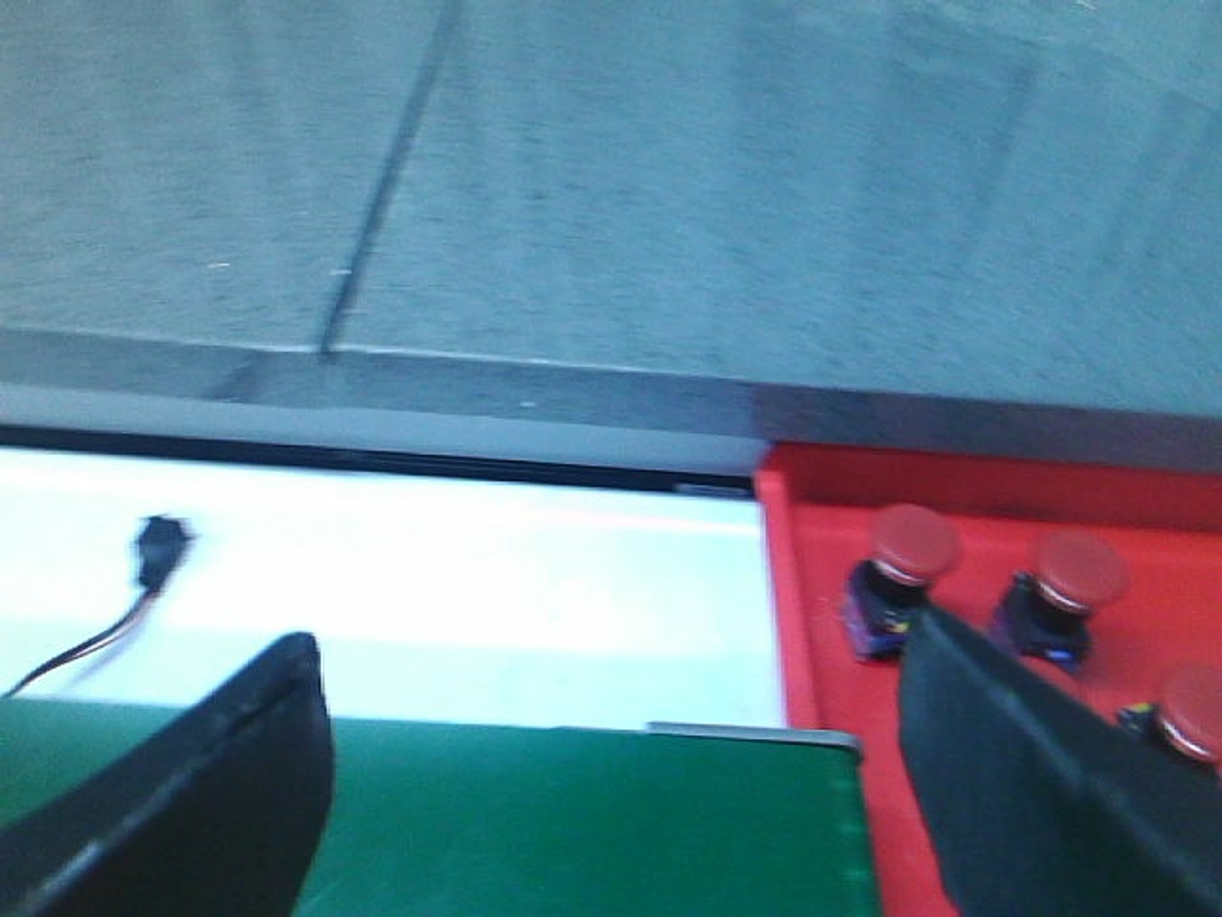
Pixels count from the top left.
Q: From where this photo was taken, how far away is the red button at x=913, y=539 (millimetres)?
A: 398 millimetres
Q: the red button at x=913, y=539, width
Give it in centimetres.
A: 3.5 centimetres
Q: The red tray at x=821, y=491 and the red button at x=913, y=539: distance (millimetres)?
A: 104 millimetres
